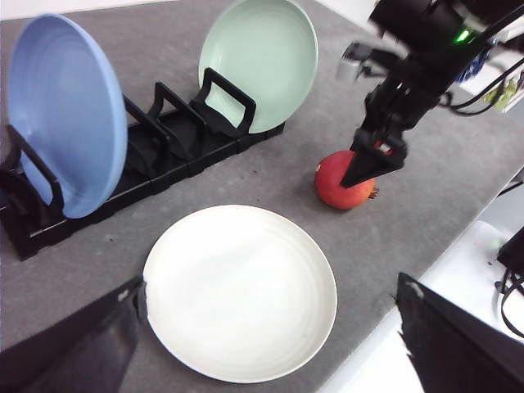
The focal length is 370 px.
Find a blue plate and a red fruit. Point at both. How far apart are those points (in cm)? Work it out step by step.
Blue plate: at (66, 110), depth ~ 41.8 cm
Red fruit: at (332, 168), depth ~ 49.2 cm
Difference across the image ~ 31.4 cm
Depth difference = 49.2 - 41.8 = 7.4 cm
Total distance = sqrt(difference across the image**2 + depth difference**2) = sqrt(31.4**2 + 7.4**2) = 32.3 cm
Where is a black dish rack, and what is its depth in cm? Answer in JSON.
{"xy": [157, 149], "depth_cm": 50.8}
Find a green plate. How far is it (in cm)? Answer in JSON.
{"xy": [260, 44], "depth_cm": 58.3}
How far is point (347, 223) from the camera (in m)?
0.515
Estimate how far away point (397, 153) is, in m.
0.417
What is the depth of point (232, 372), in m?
0.343
